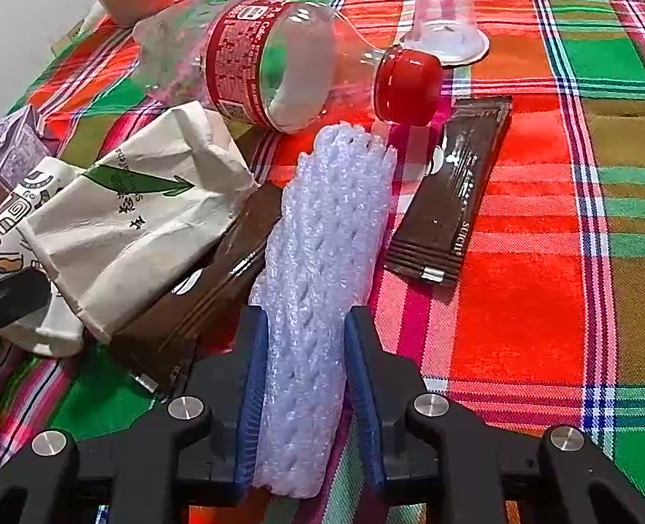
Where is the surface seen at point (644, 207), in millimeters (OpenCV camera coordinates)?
(116, -16, 130)

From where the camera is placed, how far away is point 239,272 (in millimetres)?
143

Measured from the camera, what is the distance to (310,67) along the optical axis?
0.552 feet

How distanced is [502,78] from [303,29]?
0.094 meters

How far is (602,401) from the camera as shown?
10.6cm

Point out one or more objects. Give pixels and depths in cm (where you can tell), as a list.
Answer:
- clear plastic cup [445, 19]
- empty plastic bottle [267, 63]: 16.1 cm
- brown sachet [456, 194]: 14.8 cm
- white foam net sleeve [331, 223]

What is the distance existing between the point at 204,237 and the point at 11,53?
1.321 metres

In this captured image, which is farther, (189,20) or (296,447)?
(189,20)

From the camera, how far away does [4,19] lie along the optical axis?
3.001 feet

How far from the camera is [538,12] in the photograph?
209 mm

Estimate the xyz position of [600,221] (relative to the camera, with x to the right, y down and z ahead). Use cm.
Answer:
(9.6, -1.1, 13.4)

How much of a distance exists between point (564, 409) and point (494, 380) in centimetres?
2.3

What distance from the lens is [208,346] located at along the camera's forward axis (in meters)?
0.141

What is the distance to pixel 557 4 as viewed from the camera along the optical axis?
0.208 meters

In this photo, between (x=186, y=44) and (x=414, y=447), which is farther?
(x=186, y=44)

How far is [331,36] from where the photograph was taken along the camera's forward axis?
0.163 meters

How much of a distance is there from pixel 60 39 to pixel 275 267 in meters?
1.460

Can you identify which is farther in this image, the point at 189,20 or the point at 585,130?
the point at 189,20
